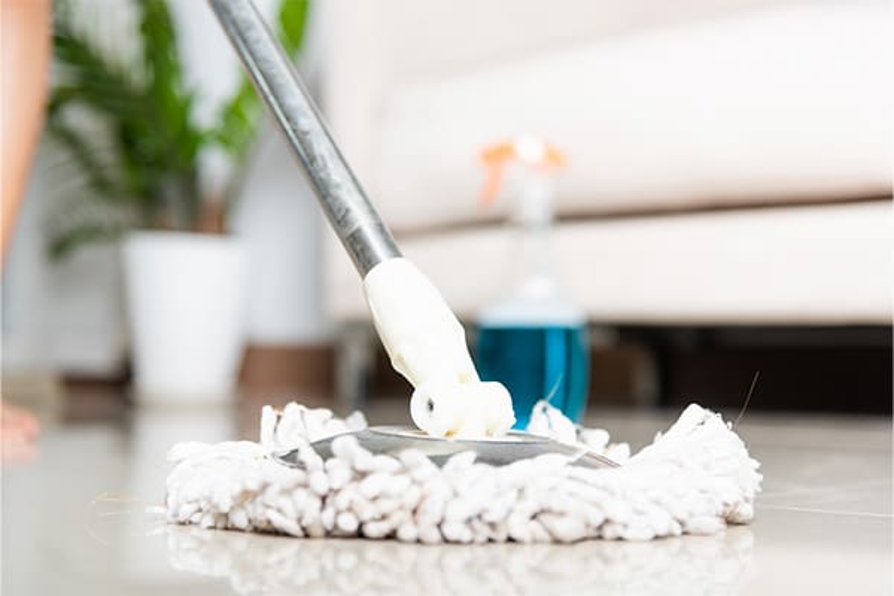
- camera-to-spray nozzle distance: 1.6 m
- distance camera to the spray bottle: 1.6 m
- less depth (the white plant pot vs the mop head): the mop head
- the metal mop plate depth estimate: 1.0 m
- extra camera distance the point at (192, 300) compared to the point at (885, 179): 0.8 m
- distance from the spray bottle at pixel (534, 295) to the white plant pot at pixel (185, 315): 1.1 m
